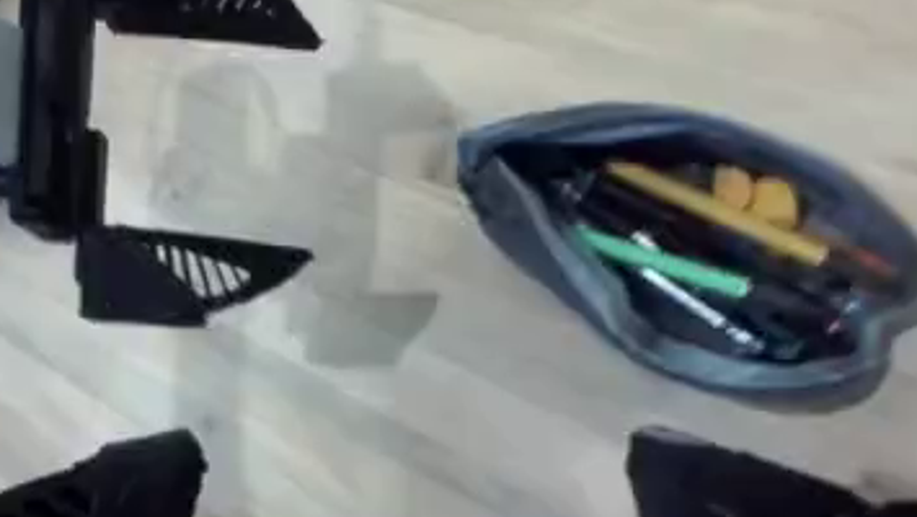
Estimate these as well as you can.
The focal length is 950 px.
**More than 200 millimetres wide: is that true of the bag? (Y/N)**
N.

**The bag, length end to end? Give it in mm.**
225 millimetres.

